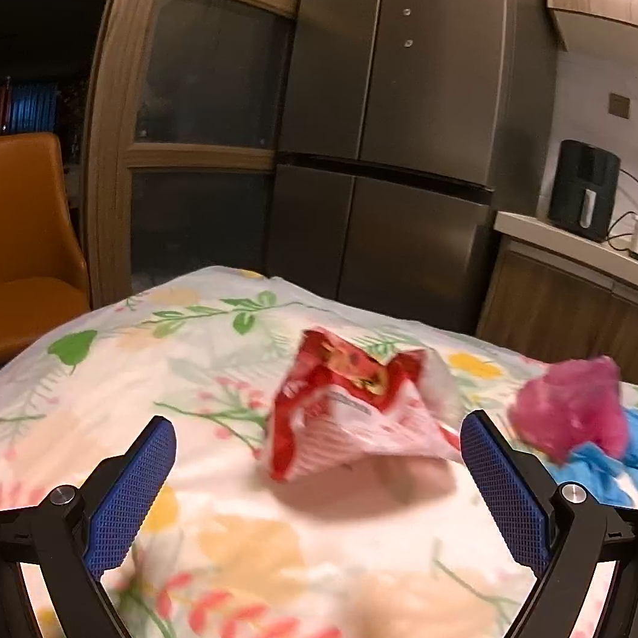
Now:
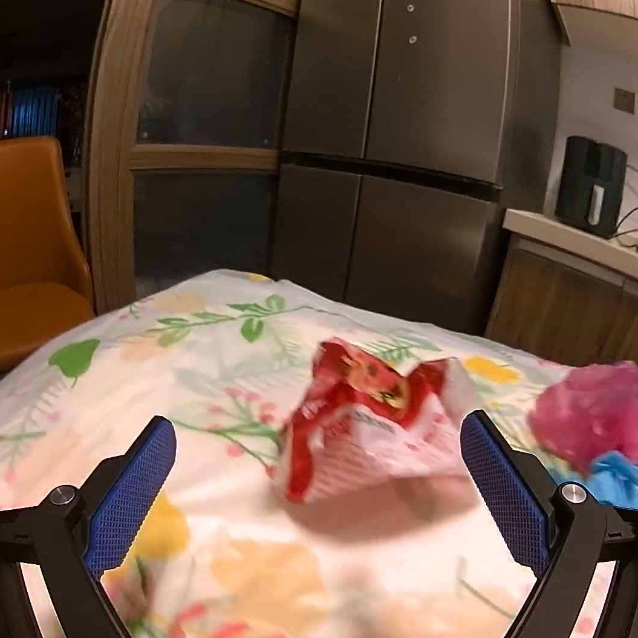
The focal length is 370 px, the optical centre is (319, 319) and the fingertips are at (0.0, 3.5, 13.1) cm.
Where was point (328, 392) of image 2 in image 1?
[308, 373]
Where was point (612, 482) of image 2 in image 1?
[588, 473]
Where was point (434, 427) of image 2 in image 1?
[409, 411]
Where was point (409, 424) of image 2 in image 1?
[386, 408]
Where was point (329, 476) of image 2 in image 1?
[310, 455]
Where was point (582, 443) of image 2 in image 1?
[560, 436]
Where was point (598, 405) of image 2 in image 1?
[576, 399]
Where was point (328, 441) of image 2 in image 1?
[308, 421]
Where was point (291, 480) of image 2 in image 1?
[274, 458]
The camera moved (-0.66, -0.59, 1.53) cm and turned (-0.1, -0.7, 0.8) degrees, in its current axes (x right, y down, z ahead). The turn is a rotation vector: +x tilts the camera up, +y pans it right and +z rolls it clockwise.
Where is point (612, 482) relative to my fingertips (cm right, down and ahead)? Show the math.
Same point in image 1: (588, 473)
Lens distortion: too large to triangulate
Estimated depth ≈ 16.1 cm
Right of the camera ≈ 18.7 cm
Down from the camera ≈ 10.4 cm
From the fingertips = (right, down, depth) - fingertips = (18.7, 10.4, 16.1) - (0.0, 3.5, 13.1) = (18.7, 6.9, 3.0) cm
If I closed now, would that point be between the fingertips? no
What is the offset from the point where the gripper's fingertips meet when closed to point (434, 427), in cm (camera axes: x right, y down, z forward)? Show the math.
Same point in image 1: (409, 411)
Lens distortion: too large to triangulate
Estimated depth ≈ 17.3 cm
Right of the camera ≈ 5.8 cm
Down from the camera ≈ 5.4 cm
From the fingertips = (right, down, depth) - fingertips = (5.8, 5.4, 17.3) - (0.0, 3.5, 13.1) = (5.8, 1.9, 4.2) cm
If I closed now, would that point be between the fingertips? no
